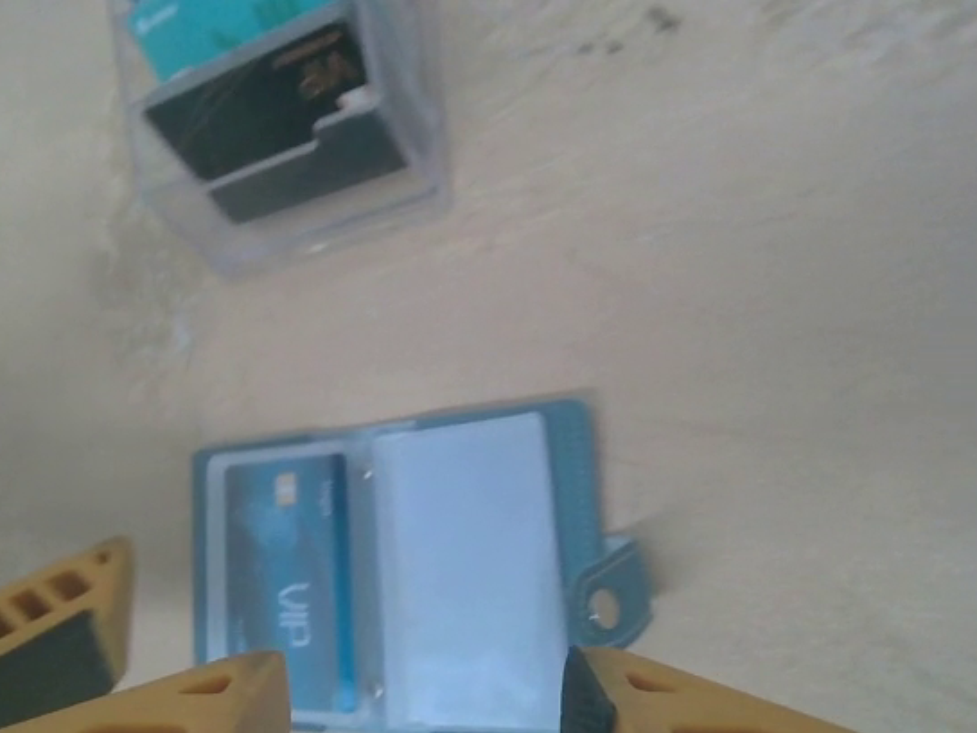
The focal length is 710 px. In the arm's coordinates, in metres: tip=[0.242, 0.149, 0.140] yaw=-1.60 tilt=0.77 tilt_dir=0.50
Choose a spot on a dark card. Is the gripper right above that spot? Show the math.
Dark card: pixel (277, 112)
Going straight down, the gripper lands at: (620, 615)
Gap right in the image ≈ -0.100 m
Gap up in the image ≈ 0.165 m
Image right, in the arm's axes = (cos(yaw), sin(yaw)) = (cos(-1.60), sin(-1.60)) = (-0.029, -1.000)
Image up, in the arm's axes = (-sin(yaw), cos(yaw)) = (1.000, -0.029)
Move = gap right × image right + gap up × image up = -0.100 × (-0.029, -1.000) + 0.165 × (1.000, -0.029) = (0.168, 0.095) m
Target = tip + move = (0.242, 0.149) + (0.168, 0.095) = (0.410, 0.244) m
Distance to move = √(0.168² + 0.095²) = 0.193 m
Lined up (within 0.02 m)? 0.193 ≥ 0.02, so no
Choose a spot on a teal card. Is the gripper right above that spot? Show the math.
Teal card: pixel (216, 33)
Going straight down, the gripper lands at: (620, 615)
Gap right in the image ≈ -0.119 m
Gap up in the image ≈ 0.196 m
Image right, in the arm's axes = (cos(yaw), sin(yaw)) = (cos(-1.60), sin(-1.60)) = (-0.029, -1.000)
Image up, in the arm's axes = (-sin(yaw), cos(yaw)) = (1.000, -0.029)
Move = gap right × image right + gap up × image up = -0.119 × (-0.029, -1.000) + 0.196 × (1.000, -0.029) = (0.199, 0.113) m
Target = tip + move = (0.242, 0.149) + (0.199, 0.113) = (0.441, 0.262) m
Distance to move = √(0.199² + 0.113²) = 0.229 m
Lined up (within 0.02 m)? 0.229 ≥ 0.02, so no
